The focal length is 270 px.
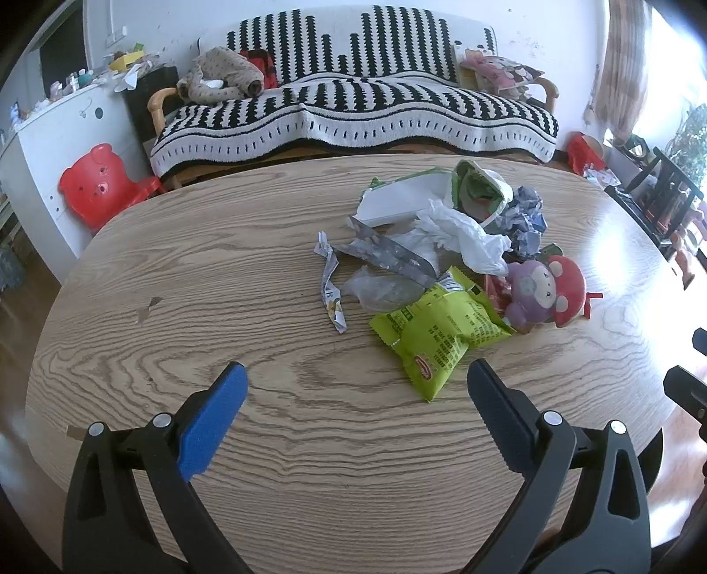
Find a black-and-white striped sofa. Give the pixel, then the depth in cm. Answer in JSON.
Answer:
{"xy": [353, 105], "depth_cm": 74.2}

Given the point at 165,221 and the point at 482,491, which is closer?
the point at 482,491

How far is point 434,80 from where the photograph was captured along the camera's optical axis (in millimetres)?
1012

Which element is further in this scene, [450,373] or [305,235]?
[305,235]

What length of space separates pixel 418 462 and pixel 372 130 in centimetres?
90.3

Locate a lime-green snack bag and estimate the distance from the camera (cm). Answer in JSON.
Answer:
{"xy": [435, 340], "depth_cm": 17.2}

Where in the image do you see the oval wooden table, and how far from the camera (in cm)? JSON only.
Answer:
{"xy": [264, 441], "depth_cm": 16.2}

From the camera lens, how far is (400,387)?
18.8 cm

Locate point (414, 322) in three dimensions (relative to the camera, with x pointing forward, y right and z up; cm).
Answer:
(18.2, 4.1, -2.5)

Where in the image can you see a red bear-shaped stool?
(102,186)

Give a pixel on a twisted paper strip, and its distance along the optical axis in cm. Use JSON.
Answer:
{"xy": [327, 285], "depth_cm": 24.4}

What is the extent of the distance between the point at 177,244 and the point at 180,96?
1.01 metres

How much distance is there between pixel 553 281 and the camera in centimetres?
17.0

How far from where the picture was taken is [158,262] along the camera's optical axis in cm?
28.6

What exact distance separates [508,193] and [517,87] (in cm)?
113.0

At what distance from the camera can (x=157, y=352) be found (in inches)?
8.05

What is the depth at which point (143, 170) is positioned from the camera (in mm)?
1091

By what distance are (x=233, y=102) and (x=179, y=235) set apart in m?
0.78

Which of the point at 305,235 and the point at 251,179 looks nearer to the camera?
the point at 305,235

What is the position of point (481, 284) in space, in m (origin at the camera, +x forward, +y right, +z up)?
(0.218, 0.111, 0.002)

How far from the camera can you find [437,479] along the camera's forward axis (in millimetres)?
141

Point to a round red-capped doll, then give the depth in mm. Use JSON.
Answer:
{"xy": [545, 291], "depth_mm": 167}

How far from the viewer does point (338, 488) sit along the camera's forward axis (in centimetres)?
14.2
